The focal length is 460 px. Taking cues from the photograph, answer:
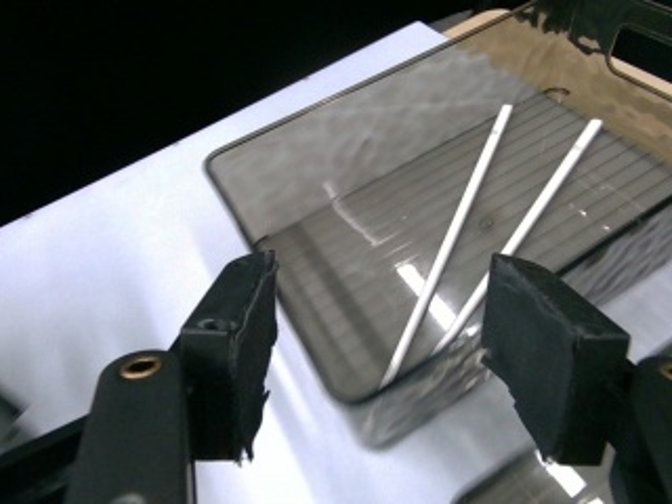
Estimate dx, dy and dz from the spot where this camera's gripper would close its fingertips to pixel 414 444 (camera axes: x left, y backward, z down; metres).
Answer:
(-0.028, -0.099, 0.083)

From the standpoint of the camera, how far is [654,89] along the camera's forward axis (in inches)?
10.87

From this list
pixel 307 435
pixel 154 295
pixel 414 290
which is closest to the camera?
pixel 307 435

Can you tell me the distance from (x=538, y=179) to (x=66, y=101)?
0.39m

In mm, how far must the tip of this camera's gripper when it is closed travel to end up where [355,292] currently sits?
152

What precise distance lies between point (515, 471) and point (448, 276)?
104 millimetres

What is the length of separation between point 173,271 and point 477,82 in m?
0.24

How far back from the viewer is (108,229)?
332 mm

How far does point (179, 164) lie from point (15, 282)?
0.14 m

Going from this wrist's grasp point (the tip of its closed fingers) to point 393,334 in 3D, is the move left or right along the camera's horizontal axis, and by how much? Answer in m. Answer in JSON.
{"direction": "right", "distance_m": 0.022}

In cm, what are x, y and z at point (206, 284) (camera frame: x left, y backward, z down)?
(8.1, -28.8, 2.1)

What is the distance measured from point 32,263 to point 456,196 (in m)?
0.30

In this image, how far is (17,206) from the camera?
41.7 centimetres

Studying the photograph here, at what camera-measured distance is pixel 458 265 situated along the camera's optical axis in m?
0.26

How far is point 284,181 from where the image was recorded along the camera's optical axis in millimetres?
276

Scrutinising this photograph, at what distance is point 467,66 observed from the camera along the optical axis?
11.27 inches

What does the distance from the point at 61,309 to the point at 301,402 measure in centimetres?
17.8

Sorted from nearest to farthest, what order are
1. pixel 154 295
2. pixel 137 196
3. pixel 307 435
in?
1. pixel 307 435
2. pixel 154 295
3. pixel 137 196

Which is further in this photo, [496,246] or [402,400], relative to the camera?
[496,246]

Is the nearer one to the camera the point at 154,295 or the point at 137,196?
the point at 154,295

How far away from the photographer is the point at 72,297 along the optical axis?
11.86 inches

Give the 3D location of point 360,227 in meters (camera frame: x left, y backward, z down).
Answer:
(-0.015, -0.291, -0.015)

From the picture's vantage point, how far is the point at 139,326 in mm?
278

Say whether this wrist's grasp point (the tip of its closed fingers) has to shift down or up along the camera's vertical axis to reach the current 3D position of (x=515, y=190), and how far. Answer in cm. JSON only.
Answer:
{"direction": "up", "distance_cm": 4.5}

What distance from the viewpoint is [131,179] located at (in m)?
0.36

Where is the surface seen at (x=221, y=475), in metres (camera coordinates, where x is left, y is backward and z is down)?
(0.055, -0.219, 0.108)

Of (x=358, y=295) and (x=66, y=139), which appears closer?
(x=358, y=295)
